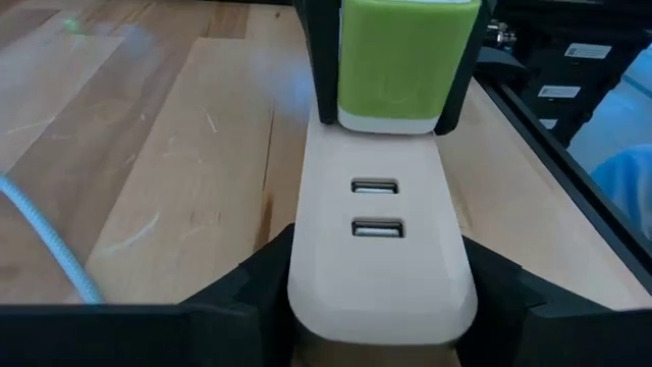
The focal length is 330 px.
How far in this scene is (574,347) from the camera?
0.044 meters

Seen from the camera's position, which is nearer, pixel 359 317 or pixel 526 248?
pixel 359 317

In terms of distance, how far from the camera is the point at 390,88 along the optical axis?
0.100 metres

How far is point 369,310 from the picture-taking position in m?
0.069

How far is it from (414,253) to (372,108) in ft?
0.160

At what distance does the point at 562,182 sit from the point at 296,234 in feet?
0.584

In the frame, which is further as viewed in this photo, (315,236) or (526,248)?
(526,248)

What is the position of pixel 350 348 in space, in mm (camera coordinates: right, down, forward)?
(5, 34, 69)

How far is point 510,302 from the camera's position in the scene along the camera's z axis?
61 mm

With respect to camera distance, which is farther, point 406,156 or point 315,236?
point 406,156

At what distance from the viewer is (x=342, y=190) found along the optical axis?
0.307 ft

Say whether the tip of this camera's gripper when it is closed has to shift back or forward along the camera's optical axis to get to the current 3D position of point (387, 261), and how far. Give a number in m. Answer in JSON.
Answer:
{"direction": "back", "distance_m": 0.033}

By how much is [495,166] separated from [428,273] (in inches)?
5.65

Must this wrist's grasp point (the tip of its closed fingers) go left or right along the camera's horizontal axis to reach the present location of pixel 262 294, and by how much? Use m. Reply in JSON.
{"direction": "left", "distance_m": 0.023}

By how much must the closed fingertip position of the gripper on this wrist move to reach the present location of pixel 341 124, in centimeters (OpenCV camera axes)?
(-0.6, -4.1, 0.7)

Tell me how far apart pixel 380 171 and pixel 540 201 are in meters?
0.122

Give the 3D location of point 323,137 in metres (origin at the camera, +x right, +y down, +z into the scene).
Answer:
(-0.002, -0.017, 0.112)

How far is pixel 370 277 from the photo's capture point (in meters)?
0.074

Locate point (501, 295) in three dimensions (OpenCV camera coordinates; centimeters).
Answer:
(3.4, 2.1, 6.4)

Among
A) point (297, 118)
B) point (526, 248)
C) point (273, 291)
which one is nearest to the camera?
point (273, 291)

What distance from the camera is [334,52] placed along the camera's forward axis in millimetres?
104

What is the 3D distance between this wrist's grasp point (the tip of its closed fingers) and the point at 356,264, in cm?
3.4

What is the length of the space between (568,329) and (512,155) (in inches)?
7.17

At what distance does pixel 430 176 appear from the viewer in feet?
0.321

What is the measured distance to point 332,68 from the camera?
106mm

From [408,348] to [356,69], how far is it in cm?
7.5

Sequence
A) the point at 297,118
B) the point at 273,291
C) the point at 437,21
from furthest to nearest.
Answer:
the point at 297,118 → the point at 437,21 → the point at 273,291
